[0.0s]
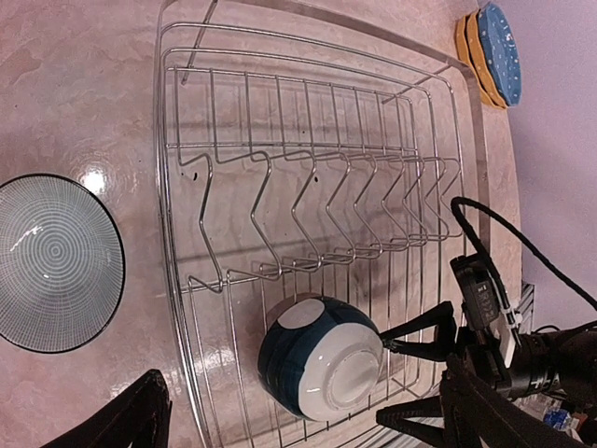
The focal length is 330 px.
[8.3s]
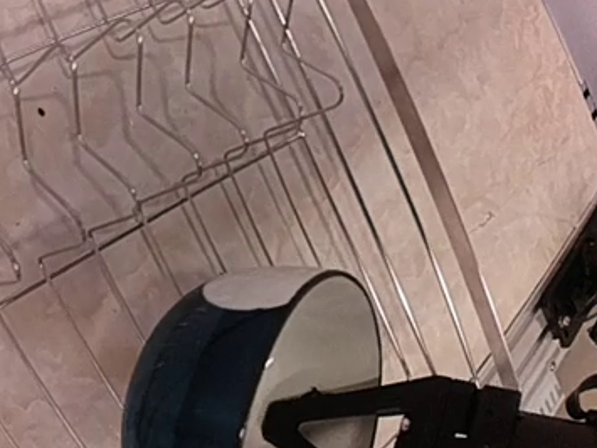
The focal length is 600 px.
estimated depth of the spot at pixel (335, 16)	42cm.
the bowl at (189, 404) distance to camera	17cm.
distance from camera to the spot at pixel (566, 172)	59cm.
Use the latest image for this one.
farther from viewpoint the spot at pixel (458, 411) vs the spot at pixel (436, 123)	The spot at pixel (436, 123).
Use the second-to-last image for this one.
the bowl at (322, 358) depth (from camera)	23cm.
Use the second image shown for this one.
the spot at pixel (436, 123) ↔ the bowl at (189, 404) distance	37cm.
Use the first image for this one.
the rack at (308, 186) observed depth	32cm.
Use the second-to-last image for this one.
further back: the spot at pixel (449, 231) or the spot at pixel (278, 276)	The spot at pixel (449, 231).
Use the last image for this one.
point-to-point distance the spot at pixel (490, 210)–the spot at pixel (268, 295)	37cm.
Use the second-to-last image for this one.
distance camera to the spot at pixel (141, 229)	24cm.
